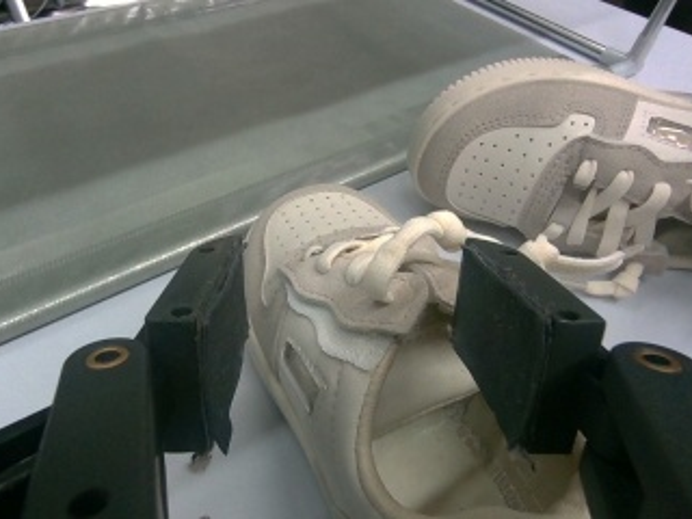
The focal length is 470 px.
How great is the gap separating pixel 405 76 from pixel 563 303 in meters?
0.275

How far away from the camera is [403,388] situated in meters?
0.116

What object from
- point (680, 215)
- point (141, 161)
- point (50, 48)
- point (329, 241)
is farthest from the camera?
point (50, 48)

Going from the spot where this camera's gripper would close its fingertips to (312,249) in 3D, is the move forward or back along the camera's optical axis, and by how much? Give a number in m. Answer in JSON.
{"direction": "forward", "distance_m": 0.024}

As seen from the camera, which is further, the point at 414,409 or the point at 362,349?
the point at 414,409

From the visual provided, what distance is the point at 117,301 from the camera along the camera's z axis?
7.32 inches

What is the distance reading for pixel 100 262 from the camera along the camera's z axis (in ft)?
0.633

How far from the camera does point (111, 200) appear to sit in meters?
0.219

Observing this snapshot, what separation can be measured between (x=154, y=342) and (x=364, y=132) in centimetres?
22.5

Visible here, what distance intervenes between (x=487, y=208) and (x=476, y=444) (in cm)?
10.6

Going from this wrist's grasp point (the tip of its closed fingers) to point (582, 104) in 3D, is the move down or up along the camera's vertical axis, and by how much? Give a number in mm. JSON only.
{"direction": "up", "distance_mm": 67}

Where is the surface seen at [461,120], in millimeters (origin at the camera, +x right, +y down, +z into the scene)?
(46, -56, 193)

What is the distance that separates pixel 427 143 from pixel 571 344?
142 millimetres

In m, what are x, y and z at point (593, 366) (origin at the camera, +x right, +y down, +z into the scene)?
(0.038, 0.017, 0.075)

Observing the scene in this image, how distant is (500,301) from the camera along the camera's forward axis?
87 millimetres

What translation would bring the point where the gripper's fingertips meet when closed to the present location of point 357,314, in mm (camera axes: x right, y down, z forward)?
(2, 4, -14)

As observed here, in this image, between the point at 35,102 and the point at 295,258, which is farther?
the point at 35,102

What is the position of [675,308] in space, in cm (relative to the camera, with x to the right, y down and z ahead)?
(14.0, 2.1, 21.1)

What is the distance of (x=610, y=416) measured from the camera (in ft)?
0.227

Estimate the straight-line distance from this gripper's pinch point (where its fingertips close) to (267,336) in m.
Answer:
0.040

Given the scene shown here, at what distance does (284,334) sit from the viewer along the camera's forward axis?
0.401 feet

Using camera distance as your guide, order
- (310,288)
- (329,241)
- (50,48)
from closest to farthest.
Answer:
(310,288) < (329,241) < (50,48)

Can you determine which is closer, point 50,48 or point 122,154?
point 122,154

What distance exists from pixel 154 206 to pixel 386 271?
0.518 feet

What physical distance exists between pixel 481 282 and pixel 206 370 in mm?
54

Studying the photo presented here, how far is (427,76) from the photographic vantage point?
323 mm

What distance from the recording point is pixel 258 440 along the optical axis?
0.153m
